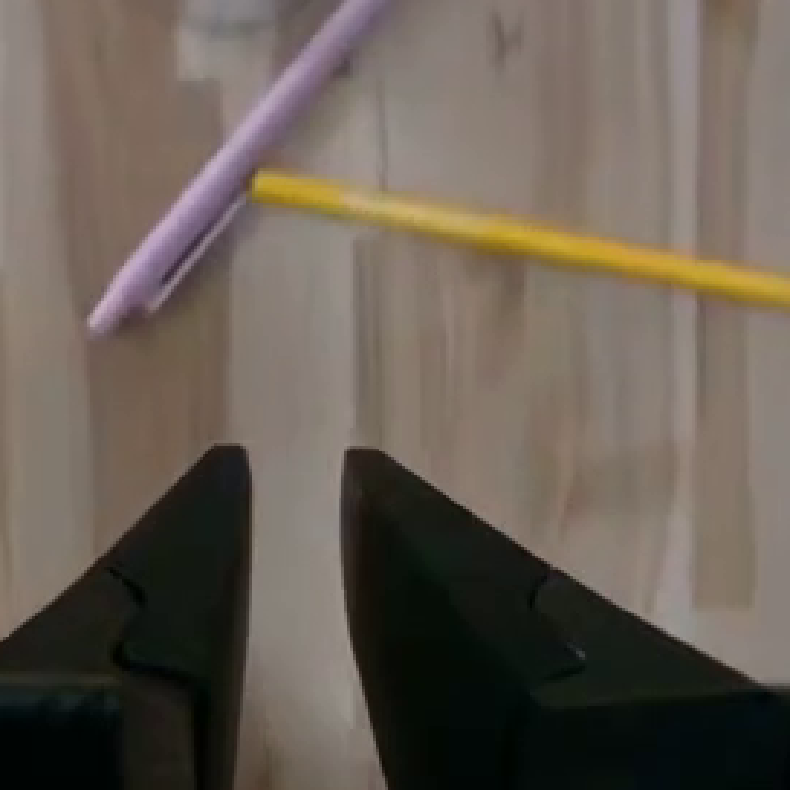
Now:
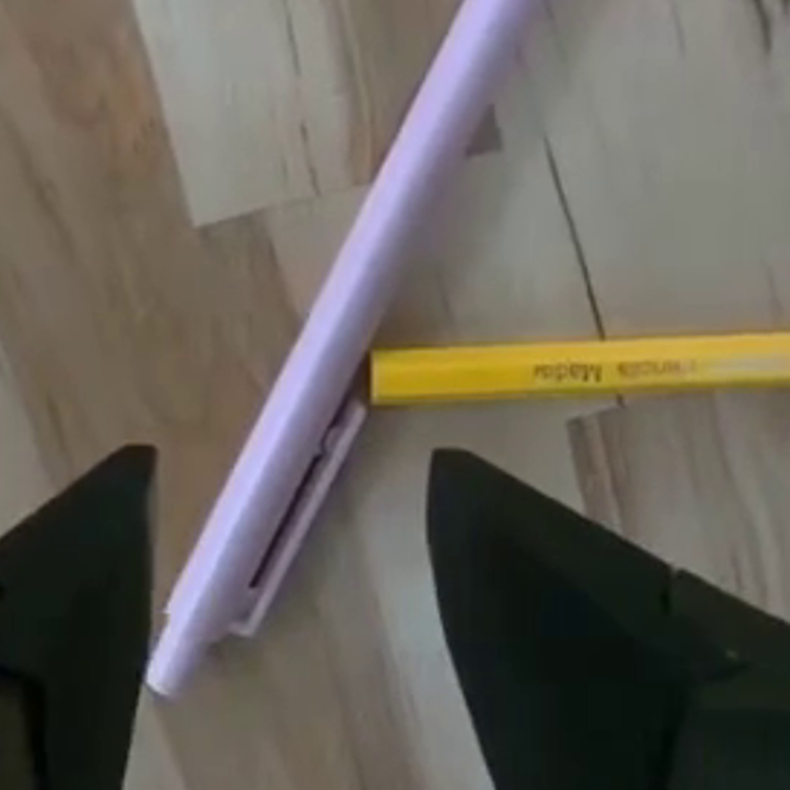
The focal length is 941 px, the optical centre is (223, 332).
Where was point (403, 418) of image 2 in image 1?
[265, 210]
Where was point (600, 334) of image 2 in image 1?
[382, 190]
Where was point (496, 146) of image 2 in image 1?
[351, 76]
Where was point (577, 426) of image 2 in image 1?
[358, 243]
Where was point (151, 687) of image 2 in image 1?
[90, 328]
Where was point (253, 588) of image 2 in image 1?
[161, 283]
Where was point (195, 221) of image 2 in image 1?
[180, 78]
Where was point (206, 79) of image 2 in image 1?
[206, 1]
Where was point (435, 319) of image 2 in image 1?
[297, 162]
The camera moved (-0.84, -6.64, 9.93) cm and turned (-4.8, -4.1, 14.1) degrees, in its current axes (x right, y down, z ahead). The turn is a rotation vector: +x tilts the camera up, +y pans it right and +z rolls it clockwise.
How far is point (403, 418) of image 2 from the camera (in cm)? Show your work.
Match in image 1: (265, 210)
Lens distortion: small
Without the rotation = (265, 210) rotated by (4.8, 4.1, -14.1) degrees = (292, 114)
Parallax in y = 114 - 418 = -304 px
Pixels from centre = 114 - 332 = -218 px
Depth = (focal length * move down - pixels from centre * move ahead) / parallax = (941 * (-6.64) - (-218) * 9.93) / (-304) = (-6248.24 - (-2164.74)) / (-304) = -4083.5 / (-304) = 13.4 cm
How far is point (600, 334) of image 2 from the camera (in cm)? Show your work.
Match in image 1: (382, 190)
Lens distortion: small
Without the rotation = (382, 190) rotated by (4.8, 4.1, -14.1) degrees = (404, 62)
Parallax in y = 62 - 334 = -272 px
Pixels from centre = 62 - 332 = -270 px
Depth = (focal length * move down - pixels from centre * move ahead) / parallax = (941 * (-6.64) - (-270) * 9.93) / (-272) = (-6248.24 - (-2681.1)) / (-272) = -3567.14 / (-272) = 13.1 cm
